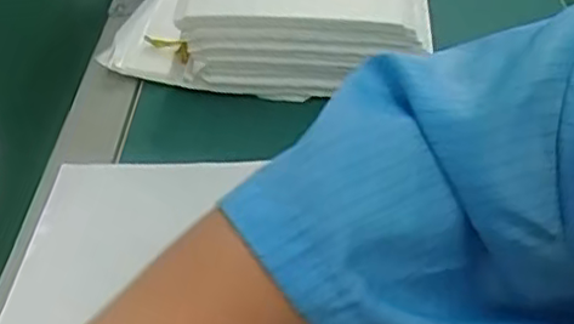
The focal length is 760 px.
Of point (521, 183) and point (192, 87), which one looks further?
point (192, 87)

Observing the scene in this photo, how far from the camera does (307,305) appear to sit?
232mm

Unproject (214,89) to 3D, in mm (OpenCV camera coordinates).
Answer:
(-47, -47, 483)

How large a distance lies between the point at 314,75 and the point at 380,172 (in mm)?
231

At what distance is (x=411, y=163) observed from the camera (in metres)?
0.249

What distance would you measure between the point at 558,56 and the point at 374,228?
0.264ft

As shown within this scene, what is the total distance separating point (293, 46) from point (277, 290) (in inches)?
10.19

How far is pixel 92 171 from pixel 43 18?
2.769ft

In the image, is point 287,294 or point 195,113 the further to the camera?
point 195,113

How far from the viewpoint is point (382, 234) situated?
241 millimetres

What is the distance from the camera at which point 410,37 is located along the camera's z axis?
452mm

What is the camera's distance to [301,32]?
45.8cm

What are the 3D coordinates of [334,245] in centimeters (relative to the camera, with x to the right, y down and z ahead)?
(1.4, 2.6, 23.5)

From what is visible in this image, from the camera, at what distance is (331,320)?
23.6cm

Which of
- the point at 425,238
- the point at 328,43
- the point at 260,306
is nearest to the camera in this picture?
the point at 260,306

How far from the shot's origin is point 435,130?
0.249 meters

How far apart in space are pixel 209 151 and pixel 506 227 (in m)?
0.284

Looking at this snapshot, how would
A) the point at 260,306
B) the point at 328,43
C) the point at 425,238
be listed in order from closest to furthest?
1. the point at 260,306
2. the point at 425,238
3. the point at 328,43

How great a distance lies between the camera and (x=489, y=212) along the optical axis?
0.244 metres

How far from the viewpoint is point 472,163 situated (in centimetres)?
24.1

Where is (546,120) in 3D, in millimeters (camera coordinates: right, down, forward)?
(81, -13, 238)

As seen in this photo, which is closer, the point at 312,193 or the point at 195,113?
the point at 312,193
